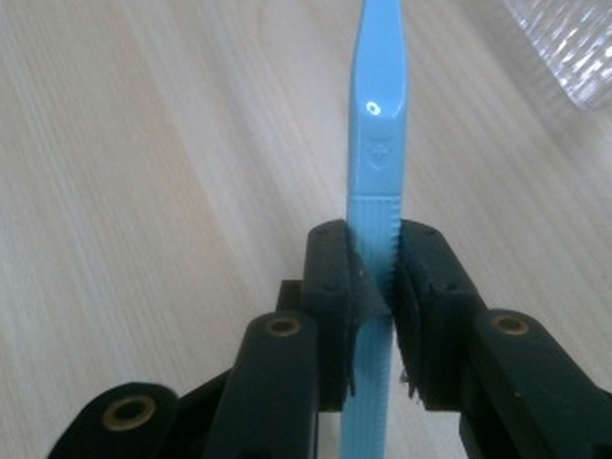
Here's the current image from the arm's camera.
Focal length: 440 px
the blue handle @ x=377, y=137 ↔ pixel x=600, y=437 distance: 53 millimeters
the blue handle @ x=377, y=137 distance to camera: 76 millimeters
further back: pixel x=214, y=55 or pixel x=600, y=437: Pixel x=214, y=55
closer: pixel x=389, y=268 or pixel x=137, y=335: Pixel x=389, y=268
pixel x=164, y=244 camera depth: 171 millimeters
